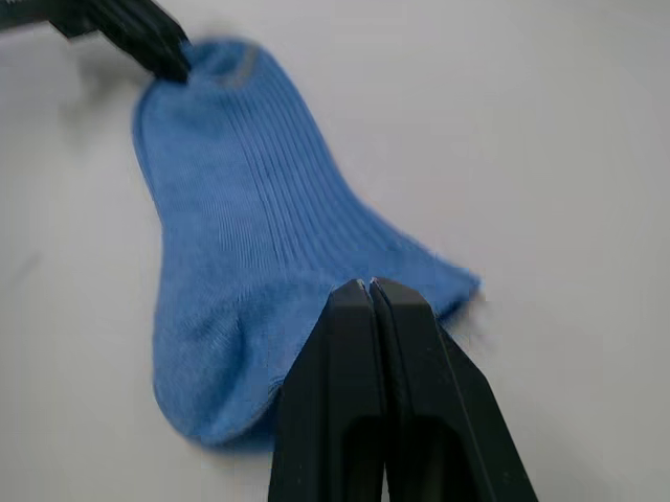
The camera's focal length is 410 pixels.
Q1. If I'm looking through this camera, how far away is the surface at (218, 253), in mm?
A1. 158

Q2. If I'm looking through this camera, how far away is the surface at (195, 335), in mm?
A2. 133

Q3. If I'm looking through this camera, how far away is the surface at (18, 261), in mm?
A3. 174

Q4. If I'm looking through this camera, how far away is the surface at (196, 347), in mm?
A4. 130

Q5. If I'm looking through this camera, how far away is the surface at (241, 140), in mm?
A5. 203

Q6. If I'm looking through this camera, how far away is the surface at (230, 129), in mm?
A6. 209

